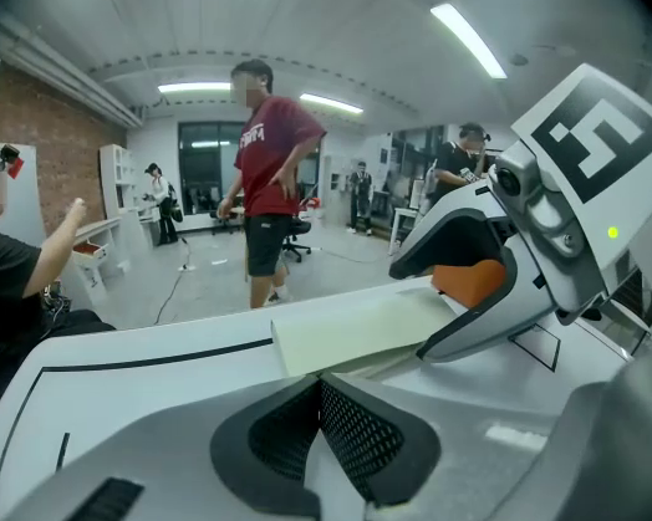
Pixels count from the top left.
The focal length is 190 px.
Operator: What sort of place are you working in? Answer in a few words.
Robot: An indoor lab or office-like room
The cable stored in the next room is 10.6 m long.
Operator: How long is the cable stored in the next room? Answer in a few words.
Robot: 10.6 m
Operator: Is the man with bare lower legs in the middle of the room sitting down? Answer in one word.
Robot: No
Operator: Ranking pixel [290, 265] and the red shirt at pixel [271, 169] by distance from the camera, which comes out farther?
Robot: pixel [290, 265]
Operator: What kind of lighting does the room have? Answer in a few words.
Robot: Bright overhead strip lights
